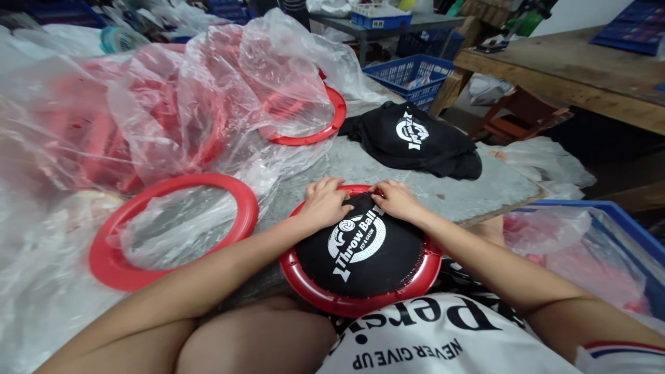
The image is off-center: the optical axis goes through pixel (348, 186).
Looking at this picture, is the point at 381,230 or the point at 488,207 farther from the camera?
the point at 488,207

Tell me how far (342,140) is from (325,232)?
36.7 cm

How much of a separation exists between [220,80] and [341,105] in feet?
1.040

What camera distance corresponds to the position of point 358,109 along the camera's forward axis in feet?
2.024

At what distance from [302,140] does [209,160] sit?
0.827 feet

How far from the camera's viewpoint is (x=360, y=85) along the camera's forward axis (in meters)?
0.580

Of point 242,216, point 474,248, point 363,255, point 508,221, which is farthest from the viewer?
point 508,221

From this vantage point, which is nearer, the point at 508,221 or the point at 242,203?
the point at 242,203

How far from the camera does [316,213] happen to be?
0.893 feet

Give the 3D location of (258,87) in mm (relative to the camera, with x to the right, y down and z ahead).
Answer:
(-297, -436, 542)

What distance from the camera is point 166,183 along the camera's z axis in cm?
38.8

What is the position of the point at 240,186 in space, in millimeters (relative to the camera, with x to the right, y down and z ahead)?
(-251, 0, 383)

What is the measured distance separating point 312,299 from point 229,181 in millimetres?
362

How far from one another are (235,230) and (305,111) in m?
0.493

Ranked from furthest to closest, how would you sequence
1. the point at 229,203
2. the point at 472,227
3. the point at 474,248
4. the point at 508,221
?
the point at 508,221
the point at 472,227
the point at 229,203
the point at 474,248

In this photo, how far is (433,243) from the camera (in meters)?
0.296

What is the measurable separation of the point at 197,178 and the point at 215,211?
12.4 cm

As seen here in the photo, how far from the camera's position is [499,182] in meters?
0.406

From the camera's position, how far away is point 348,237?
0.307 metres

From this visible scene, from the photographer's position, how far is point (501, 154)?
26.43 inches

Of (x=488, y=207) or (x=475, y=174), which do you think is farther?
(x=475, y=174)

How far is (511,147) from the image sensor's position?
88.0cm

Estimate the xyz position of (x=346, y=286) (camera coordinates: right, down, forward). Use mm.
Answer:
(-2, 208, 258)
